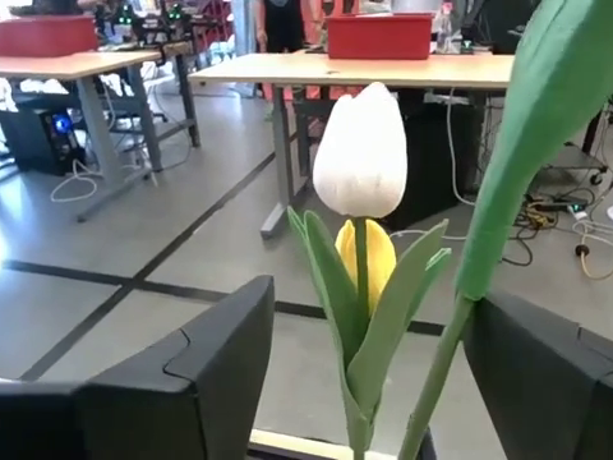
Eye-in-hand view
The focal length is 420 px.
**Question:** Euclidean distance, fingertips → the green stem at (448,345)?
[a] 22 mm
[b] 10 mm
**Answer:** a

